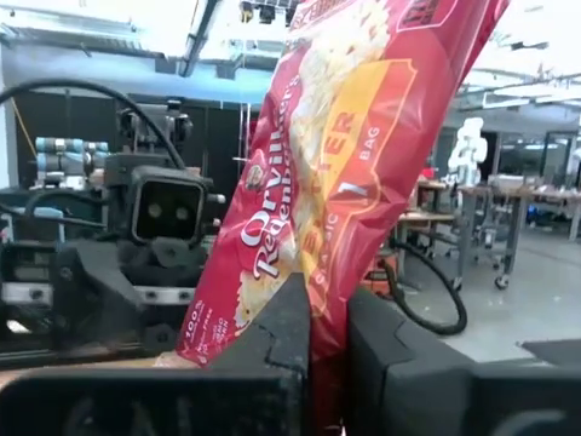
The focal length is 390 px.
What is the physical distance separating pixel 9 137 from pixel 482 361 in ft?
16.86

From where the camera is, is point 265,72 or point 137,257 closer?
point 137,257

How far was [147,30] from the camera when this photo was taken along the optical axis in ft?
15.65

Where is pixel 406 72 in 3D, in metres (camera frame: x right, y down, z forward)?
(0.026, -0.033, 0.090)

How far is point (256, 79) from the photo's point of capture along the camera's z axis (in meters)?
5.09

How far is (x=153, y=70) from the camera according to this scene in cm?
502.7

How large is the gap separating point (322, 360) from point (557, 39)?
602.9cm

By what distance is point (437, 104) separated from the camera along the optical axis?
85mm

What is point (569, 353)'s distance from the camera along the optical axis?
2547 mm

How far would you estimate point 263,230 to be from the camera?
0.12m

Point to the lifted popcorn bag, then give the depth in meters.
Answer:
(350, 159), 0.093 meters

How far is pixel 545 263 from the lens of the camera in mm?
4550

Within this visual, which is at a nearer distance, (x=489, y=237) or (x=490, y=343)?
(x=490, y=343)

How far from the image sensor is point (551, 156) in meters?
5.09

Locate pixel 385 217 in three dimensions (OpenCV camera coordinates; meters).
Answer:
(0.020, 0.000, 0.084)

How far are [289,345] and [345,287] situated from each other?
2.2 cm

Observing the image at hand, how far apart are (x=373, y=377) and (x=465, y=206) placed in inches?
154.16

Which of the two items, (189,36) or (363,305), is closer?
(363,305)
